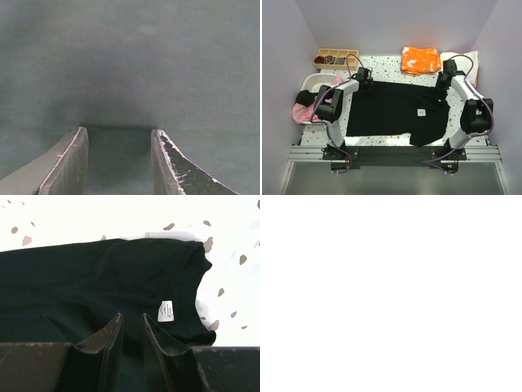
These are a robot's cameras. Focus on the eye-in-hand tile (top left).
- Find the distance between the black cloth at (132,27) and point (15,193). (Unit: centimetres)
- 8.8 centimetres or so.
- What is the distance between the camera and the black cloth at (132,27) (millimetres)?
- 144 millimetres, roughly.
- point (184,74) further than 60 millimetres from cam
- yes
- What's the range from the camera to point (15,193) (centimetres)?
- Its depth is about 8.0 centimetres.
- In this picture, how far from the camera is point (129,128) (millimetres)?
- That's 159 millimetres.
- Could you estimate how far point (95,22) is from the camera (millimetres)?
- 142 millimetres from the camera.
